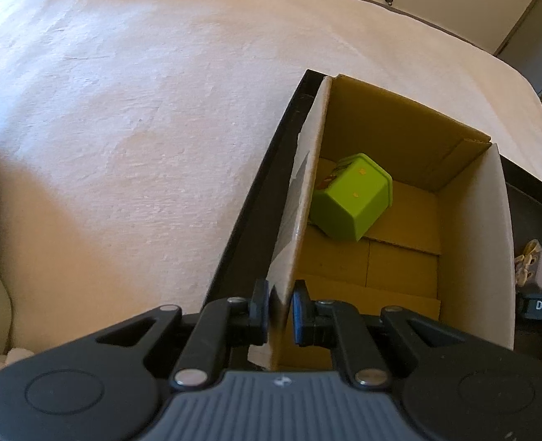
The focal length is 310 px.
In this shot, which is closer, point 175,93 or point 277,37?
point 175,93

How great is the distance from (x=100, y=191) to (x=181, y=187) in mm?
75

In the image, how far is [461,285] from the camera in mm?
199

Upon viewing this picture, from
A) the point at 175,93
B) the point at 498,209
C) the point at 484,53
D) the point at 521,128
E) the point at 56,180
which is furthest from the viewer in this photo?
the point at 484,53

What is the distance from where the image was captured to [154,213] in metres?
0.237

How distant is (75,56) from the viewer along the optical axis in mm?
308

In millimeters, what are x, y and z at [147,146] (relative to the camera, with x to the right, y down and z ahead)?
(-114, -68, 262)

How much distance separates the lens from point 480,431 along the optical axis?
0.036 m

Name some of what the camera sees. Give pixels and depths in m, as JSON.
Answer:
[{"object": "open cardboard box", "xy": [476, 247], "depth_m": 0.192}, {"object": "pale bed cover", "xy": [141, 122], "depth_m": 0.272}, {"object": "green container", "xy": [351, 197], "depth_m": 0.202}]

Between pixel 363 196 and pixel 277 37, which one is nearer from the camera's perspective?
pixel 363 196

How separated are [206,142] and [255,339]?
0.688 ft

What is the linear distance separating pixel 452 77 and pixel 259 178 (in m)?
0.346

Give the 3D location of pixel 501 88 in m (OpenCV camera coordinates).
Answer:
(0.381, -0.218, 0.369)

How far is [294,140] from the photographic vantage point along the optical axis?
10.88 inches

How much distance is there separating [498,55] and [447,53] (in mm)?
1227

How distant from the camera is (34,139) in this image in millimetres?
254

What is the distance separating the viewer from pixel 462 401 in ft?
0.146

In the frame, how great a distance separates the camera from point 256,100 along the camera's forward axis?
11.66 inches
